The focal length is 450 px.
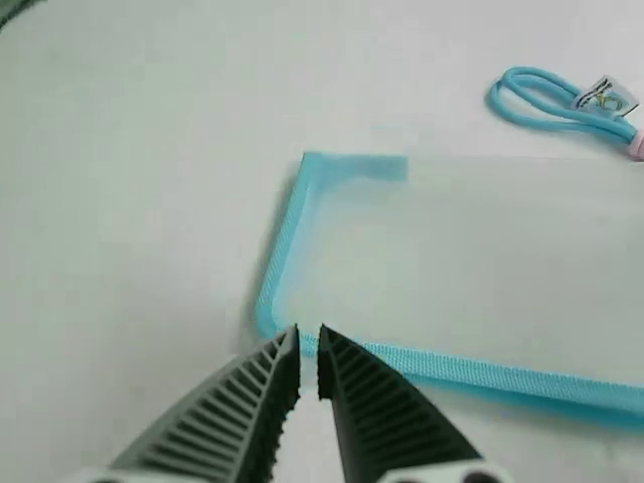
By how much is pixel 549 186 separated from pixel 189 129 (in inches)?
9.23

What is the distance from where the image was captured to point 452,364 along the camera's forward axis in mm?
213

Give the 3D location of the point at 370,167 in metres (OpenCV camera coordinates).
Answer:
(0.030, -0.047, 0.278)

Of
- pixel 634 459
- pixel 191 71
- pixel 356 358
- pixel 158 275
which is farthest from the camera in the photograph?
pixel 191 71

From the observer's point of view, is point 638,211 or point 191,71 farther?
point 191,71

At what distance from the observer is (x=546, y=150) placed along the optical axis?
266mm

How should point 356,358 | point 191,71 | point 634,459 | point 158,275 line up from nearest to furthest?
point 356,358, point 634,459, point 158,275, point 191,71

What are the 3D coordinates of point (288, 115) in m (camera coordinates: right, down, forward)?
(-0.023, -0.089, 0.312)

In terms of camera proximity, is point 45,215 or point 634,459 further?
point 45,215

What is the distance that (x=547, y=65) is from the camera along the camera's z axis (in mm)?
298

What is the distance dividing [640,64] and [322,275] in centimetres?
24.3

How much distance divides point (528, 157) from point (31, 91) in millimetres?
388

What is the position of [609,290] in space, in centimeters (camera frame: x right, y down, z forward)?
(13.7, 2.2, 21.8)

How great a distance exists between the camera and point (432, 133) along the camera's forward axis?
283mm

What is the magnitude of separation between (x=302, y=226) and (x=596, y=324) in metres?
0.155

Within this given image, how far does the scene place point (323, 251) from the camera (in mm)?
254

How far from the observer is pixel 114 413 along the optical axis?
8.85 inches

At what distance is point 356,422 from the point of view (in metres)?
0.097

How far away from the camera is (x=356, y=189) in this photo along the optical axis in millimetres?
270

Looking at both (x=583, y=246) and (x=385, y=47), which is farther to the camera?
(x=385, y=47)

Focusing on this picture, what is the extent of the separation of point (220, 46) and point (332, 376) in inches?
12.88

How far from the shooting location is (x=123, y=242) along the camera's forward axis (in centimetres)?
27.8

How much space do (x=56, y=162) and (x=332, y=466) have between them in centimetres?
27.9
